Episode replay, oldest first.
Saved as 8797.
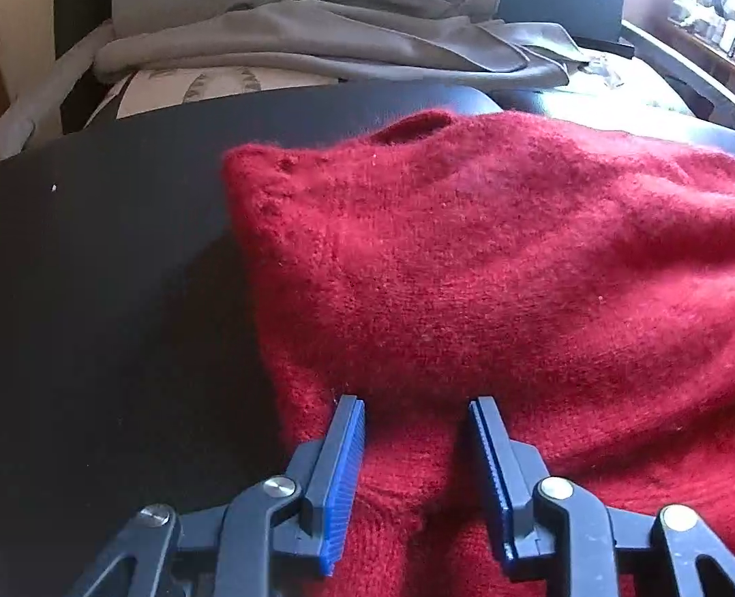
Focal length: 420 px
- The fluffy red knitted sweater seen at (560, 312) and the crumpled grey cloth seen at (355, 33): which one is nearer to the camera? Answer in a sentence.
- Comparing the fluffy red knitted sweater seen at (560, 312) and the crumpled grey cloth seen at (355, 33), the smaller distance from the camera belongs to the fluffy red knitted sweater.
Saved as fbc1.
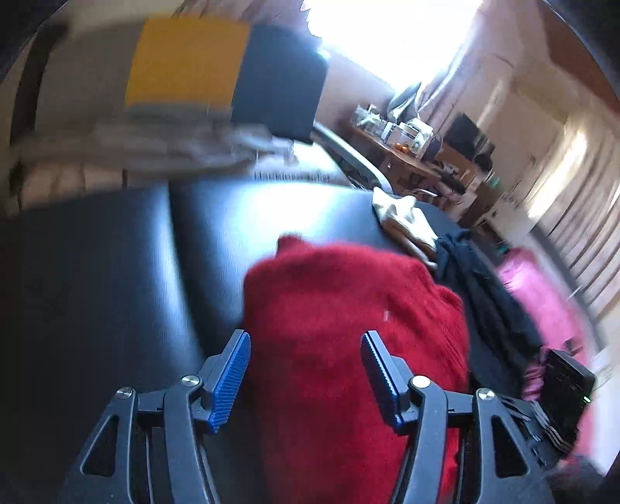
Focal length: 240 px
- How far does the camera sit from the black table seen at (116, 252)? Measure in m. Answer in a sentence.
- Relative to the camera, the black table seen at (116, 252) sits at a depth of 0.201 m.
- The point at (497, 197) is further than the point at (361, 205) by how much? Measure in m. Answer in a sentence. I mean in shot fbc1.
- Along the viewing axis, the point at (497, 197) lies beyond the point at (361, 205) by 1.512 m.
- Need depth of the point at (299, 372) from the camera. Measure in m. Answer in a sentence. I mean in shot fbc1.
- The distance between the lens and the point at (299, 372) is 0.141 m.
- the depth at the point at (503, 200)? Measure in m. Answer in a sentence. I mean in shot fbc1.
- Looking through the camera, the point at (503, 200) is about 1.949 m away.
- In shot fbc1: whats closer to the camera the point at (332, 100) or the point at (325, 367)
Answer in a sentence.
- From the camera's viewpoint, the closer of the point at (332, 100) and the point at (325, 367) is the point at (325, 367).
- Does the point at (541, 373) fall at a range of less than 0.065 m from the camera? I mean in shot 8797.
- No.
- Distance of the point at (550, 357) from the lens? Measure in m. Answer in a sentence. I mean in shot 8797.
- The camera is separated from the point at (550, 357) by 0.119 m.
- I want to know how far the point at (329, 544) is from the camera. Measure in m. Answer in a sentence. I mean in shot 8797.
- From the lens, the point at (329, 544) is about 0.071 m away.
